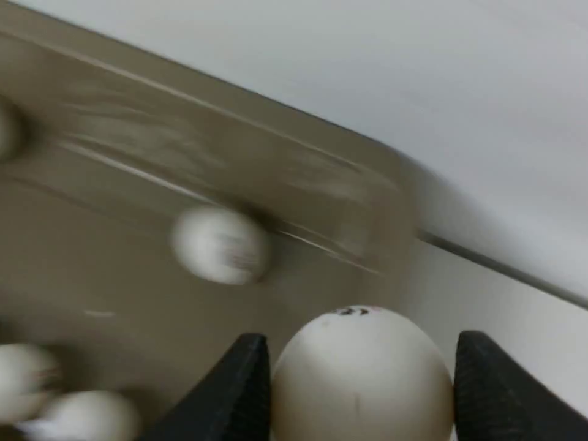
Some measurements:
(1) Estimate depth: the point at (234, 26). (Unit: mm) Return JSON.
Solution: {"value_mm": 225}
(2) Going by depth from the camera, is the point at (6, 321) the nearer one relative to the point at (501, 180)? Return JSON.
Solution: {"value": false}
(3) ok so the point at (582, 378) and the point at (471, 164), which one is further away from the camera in this shot
Return JSON.
Solution: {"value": "point at (582, 378)"}
(4) How far back from the lens is the point at (57, 322) in mm? Return JSON.
Solution: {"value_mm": 325}
(5) Estimate how far from the lens the point at (317, 195) is. (Unit: mm) Return JSON.
Solution: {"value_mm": 293}
(6) Distance, the point at (582, 378) to the point at (317, 195) in mm? Return JSON.
Solution: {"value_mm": 173}
